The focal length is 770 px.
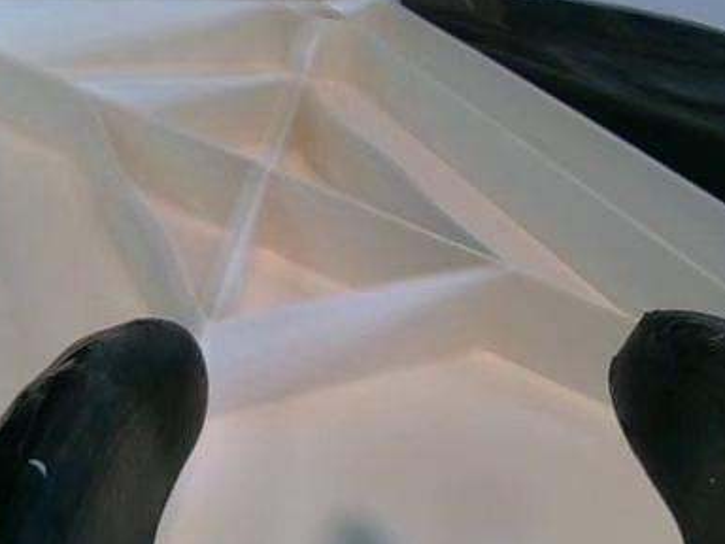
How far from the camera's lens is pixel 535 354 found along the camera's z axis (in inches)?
9.20

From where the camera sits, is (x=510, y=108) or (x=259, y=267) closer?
(x=259, y=267)

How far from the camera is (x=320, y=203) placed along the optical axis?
0.262 meters

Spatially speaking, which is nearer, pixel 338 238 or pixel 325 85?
pixel 338 238

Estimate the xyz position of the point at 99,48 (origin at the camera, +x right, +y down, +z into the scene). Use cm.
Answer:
(-11.7, -9.9, 34.5)

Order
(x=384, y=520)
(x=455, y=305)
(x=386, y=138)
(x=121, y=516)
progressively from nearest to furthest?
(x=121, y=516), (x=384, y=520), (x=455, y=305), (x=386, y=138)

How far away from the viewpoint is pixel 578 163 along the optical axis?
1.078 feet

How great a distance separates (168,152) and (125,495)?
0.217 meters

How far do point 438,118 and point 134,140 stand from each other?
0.147 m

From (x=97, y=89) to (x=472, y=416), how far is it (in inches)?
8.16

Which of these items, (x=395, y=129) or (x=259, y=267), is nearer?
(x=259, y=267)

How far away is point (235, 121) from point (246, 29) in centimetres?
6.9

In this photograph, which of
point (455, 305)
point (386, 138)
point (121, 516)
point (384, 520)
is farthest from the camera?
point (386, 138)

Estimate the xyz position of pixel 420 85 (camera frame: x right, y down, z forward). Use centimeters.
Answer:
(2.8, -9.0, 38.0)

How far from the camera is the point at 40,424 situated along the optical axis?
0.066 meters

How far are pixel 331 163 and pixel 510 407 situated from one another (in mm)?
143

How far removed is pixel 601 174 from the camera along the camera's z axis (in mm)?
320

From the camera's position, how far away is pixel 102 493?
68 mm

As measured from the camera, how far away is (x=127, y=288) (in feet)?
0.724

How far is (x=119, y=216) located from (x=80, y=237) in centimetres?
1.7

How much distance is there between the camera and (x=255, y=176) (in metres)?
0.271

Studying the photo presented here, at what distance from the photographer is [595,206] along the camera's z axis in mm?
302

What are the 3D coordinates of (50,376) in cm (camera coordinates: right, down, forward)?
(-3.0, 1.0, 7.4)
